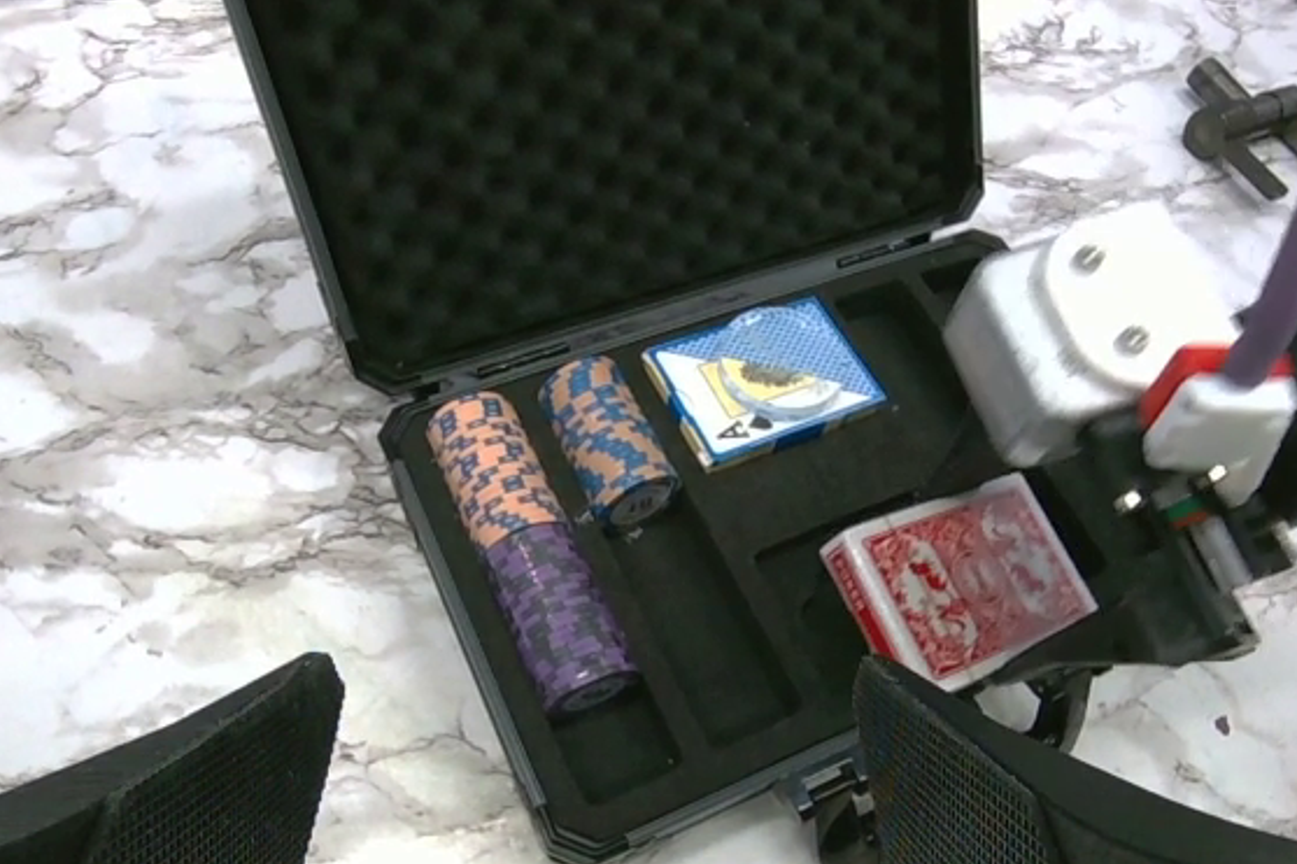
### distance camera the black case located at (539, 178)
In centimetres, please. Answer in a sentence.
In camera coordinates, the black case located at (539, 178) has a depth of 40.4 centimetres.

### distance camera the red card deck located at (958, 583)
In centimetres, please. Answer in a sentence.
In camera coordinates, the red card deck located at (958, 583) has a depth of 32.4 centimetres.

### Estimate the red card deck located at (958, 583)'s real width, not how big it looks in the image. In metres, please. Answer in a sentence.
The physical width of the red card deck located at (958, 583) comes out to 0.063 metres.

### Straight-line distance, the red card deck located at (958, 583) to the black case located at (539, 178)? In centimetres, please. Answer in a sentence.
The actual distance between the red card deck located at (958, 583) and the black case located at (539, 178) is close to 25.1 centimetres.

